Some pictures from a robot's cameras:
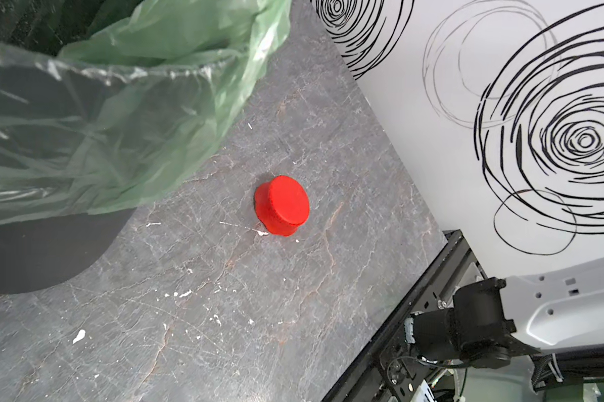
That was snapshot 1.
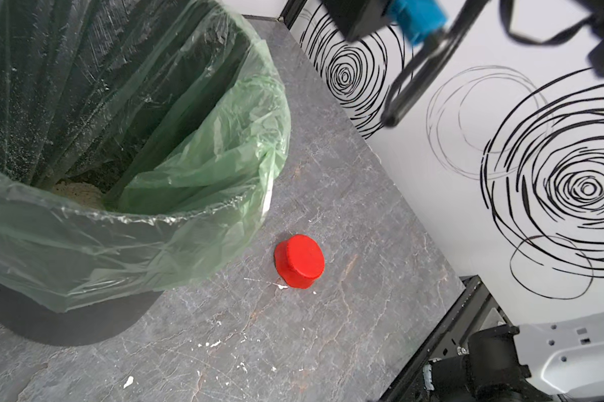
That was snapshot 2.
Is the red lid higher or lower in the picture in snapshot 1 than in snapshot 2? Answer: Higher
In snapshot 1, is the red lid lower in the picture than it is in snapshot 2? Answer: No
